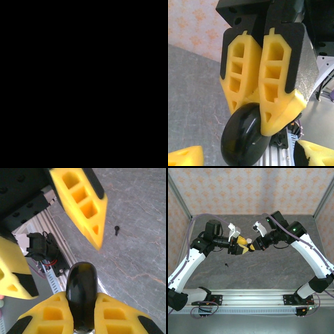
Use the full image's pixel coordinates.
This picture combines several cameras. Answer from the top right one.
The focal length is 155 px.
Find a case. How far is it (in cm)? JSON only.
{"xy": [242, 141], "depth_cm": 9.1}
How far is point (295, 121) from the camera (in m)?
0.631
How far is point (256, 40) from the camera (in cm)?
10.7
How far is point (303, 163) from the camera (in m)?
0.079
